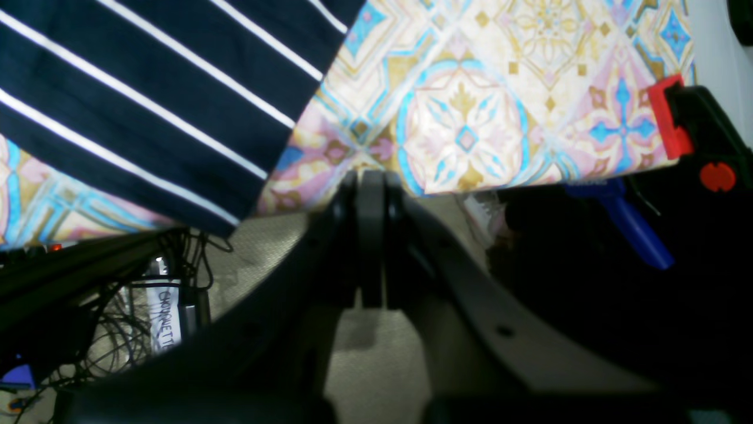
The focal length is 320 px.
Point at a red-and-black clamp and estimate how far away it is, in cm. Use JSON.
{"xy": [683, 129], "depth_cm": 22.1}
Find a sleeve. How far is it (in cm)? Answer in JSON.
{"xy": [147, 99], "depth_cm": 13.1}
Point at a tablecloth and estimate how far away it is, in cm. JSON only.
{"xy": [470, 118], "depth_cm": 18.1}
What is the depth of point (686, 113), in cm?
21.6
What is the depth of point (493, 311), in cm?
6.2
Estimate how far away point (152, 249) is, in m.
0.607
